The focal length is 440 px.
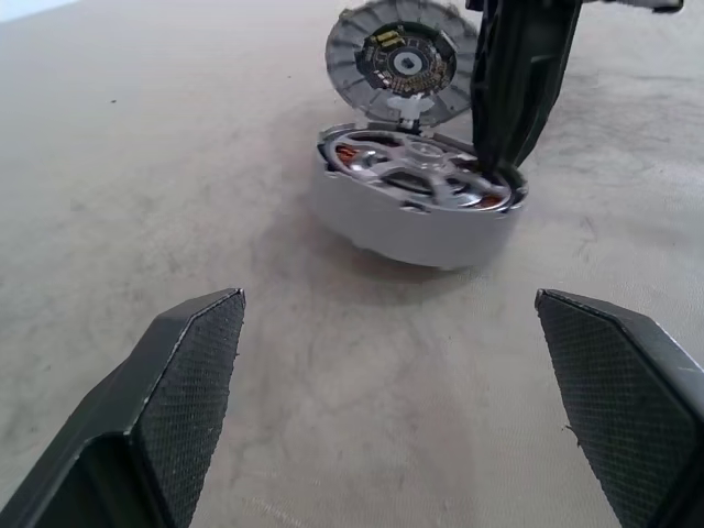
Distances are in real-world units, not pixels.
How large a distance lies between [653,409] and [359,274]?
125mm

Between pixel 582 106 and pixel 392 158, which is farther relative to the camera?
pixel 582 106

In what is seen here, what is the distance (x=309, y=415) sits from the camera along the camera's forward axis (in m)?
0.139

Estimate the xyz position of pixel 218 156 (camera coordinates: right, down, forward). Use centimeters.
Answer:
(-7.7, -6.4, 25.2)

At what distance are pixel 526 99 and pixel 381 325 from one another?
0.338ft

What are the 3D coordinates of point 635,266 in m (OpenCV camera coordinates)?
(0.116, 0.000, 0.176)

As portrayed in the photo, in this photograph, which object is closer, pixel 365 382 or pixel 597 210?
pixel 365 382

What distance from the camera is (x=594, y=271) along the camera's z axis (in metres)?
0.175

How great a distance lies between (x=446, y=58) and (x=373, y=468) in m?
0.179

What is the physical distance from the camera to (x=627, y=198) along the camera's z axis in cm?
20.8

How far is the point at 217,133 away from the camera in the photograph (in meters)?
0.272

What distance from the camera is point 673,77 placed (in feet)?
0.976

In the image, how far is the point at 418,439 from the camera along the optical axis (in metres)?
0.132

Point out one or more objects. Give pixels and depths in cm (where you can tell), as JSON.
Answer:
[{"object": "motor housing", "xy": [413, 227]}, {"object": "lid", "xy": [403, 61], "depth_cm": 20.4}]

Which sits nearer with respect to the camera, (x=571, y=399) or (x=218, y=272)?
(x=571, y=399)

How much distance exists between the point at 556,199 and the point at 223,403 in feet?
0.602

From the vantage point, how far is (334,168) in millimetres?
170

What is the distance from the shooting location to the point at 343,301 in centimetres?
17.1
